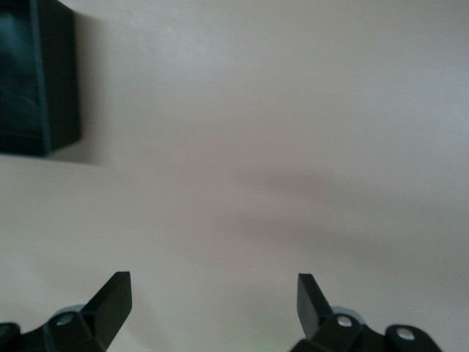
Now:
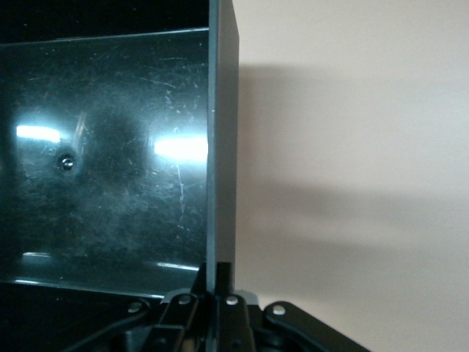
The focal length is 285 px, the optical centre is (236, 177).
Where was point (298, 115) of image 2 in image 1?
[196, 34]
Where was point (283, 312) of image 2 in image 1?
on the gripper
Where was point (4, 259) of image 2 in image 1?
out of view
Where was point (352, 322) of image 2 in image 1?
[224, 179]
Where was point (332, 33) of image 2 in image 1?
out of view
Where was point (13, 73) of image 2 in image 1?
out of view
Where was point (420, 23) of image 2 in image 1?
out of view
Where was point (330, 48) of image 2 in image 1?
out of view
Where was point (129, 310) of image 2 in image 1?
on the gripper
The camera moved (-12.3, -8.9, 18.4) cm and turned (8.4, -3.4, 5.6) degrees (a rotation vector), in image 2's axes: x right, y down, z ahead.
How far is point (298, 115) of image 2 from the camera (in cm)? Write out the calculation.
Same point in image 1: (196, 34)
Lens distortion: small
With the camera's turn undone = (196, 34) rotated by (-8.4, 3.4, -5.6) degrees = (204, 87)
Parallax in x = 204 - 298 = -94 px
Pixels from centre = 204 - 236 = -32 px
Depth = (focal length × move right - pixels from centre × move ahead) / parallax = (285 × (-12.3) - (-32) × 18.4) / (-94) = (-3505.5 - (-588.8)) / (-94) = -2916.7 / (-94) = 31.0 cm
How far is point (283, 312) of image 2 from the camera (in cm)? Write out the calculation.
Same point in image 1: it moves with the camera, so can't triangulate
Depth ≈ 10.7 cm
